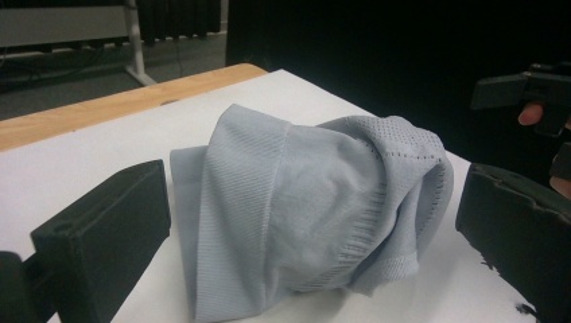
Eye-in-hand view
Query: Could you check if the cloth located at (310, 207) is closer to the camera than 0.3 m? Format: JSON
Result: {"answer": true}
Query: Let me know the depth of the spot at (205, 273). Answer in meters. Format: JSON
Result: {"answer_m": 0.21}
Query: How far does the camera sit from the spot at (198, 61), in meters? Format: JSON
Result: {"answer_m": 2.07}
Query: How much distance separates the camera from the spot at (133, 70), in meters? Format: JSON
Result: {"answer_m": 1.70}
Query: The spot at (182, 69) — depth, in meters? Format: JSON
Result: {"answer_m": 1.94}
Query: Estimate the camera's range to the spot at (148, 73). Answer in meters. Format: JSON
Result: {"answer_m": 1.80}
